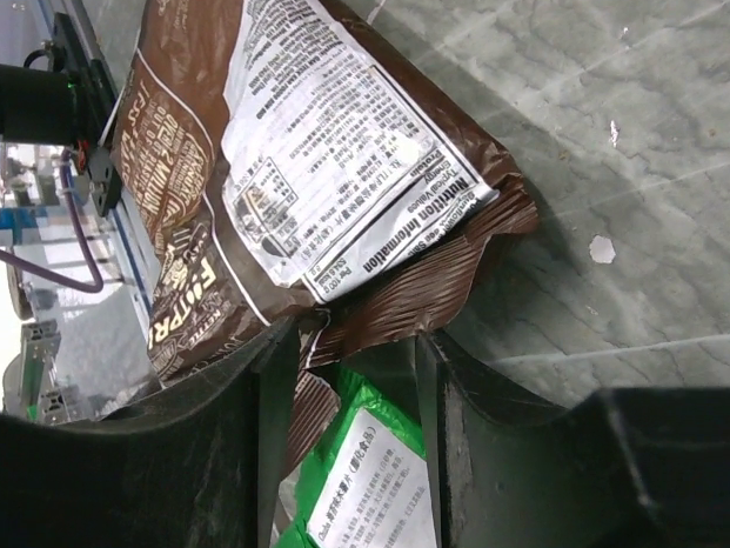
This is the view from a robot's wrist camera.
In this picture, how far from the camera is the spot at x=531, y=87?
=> Roughly 130 mm
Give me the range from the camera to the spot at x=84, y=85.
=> Roughly 397 mm
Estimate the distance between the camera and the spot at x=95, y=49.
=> Roughly 398 mm
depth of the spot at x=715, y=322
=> Roughly 106 mm
